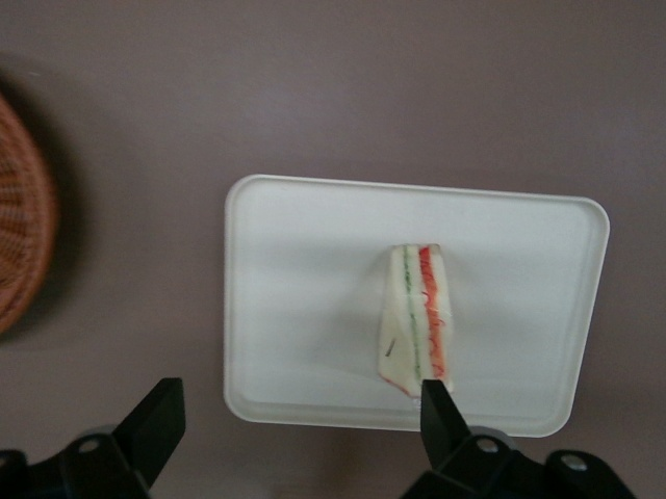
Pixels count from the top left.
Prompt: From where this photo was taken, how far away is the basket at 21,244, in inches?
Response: 15.2in.

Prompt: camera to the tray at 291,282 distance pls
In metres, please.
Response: 0.411m.

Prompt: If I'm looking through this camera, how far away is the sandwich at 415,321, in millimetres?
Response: 357mm.

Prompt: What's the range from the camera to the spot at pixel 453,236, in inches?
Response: 15.8in.

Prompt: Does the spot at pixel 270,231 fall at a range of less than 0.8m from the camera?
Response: Yep.

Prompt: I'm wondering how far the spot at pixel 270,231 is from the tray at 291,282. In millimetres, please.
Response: 56mm.

